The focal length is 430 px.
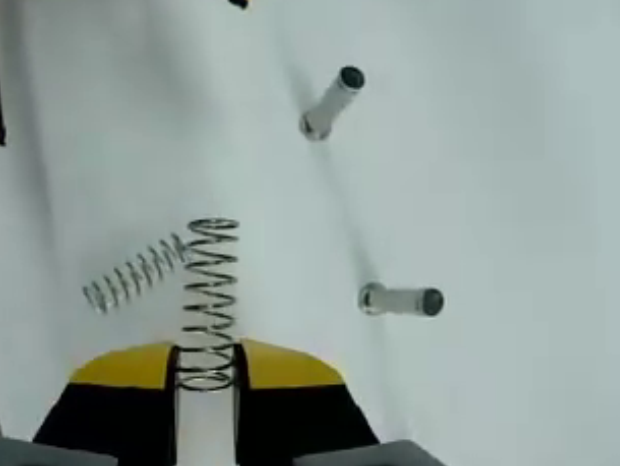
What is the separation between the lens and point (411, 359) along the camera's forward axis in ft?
0.719

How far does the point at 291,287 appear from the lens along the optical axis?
0.675 ft

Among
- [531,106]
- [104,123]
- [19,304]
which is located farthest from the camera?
[531,106]

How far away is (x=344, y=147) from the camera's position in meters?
0.222

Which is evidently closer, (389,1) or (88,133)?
(88,133)

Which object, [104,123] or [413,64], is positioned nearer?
[104,123]

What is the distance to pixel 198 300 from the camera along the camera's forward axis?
19.3cm

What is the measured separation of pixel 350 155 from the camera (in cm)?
22.3

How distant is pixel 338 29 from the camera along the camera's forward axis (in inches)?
9.16

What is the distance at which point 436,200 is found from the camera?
234 millimetres

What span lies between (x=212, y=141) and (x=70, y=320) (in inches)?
4.38

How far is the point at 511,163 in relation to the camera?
256 mm

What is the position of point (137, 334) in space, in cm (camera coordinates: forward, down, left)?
(18.3, 4.9, 7.6)

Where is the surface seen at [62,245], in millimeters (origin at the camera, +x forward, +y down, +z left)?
(177, 9, 114)

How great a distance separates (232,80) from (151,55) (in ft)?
0.149

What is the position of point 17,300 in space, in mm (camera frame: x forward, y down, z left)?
(168, 37, 133)

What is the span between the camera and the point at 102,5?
0.195m

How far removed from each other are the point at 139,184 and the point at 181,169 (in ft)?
0.071

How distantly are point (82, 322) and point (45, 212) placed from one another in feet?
0.184

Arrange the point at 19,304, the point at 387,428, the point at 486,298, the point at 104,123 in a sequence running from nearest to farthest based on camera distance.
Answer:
the point at 19,304 → the point at 104,123 → the point at 387,428 → the point at 486,298

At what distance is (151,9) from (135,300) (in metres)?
0.157

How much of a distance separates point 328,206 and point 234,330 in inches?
2.96
